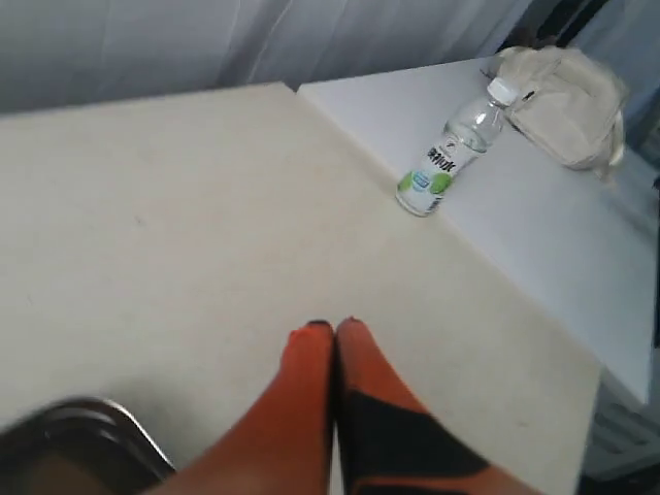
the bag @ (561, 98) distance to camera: 52.6in.
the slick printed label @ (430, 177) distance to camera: 29.1in.
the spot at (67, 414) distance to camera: 11.8in.
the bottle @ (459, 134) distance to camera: 27.5in.
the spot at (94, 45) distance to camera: 25.3in.
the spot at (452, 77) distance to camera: 55.5in.
